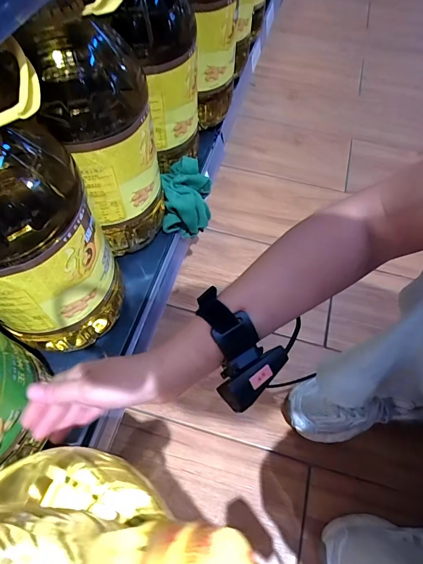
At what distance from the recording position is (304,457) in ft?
1.88

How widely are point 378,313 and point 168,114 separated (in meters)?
0.53

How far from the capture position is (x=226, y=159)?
909 mm

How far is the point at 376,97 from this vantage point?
107.2 centimetres

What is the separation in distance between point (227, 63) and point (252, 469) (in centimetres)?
67.5

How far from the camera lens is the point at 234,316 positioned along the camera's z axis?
1.009ft

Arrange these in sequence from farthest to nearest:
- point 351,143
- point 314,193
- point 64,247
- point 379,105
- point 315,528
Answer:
point 379,105 → point 351,143 → point 314,193 → point 315,528 → point 64,247

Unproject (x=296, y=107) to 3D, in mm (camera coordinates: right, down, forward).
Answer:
(246, -502, 1026)

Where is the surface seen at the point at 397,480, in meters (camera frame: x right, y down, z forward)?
(0.294, 0.314, 0.564)

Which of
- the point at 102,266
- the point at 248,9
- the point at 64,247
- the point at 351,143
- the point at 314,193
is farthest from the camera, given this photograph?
the point at 351,143

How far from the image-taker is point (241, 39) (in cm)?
71.9

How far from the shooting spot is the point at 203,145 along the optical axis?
73.5cm

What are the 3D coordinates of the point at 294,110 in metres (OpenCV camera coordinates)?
(0.235, -0.487, 1.013)

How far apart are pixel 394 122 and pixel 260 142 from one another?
1.308ft

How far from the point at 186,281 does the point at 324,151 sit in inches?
20.92

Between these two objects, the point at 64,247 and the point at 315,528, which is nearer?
the point at 64,247

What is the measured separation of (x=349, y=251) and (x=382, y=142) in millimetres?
815

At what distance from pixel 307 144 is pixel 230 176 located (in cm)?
24.4

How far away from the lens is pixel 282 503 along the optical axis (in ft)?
1.78

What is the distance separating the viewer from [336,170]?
2.964 ft

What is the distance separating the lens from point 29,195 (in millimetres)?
295

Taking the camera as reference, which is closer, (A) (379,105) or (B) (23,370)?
(B) (23,370)

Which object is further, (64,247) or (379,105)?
(379,105)
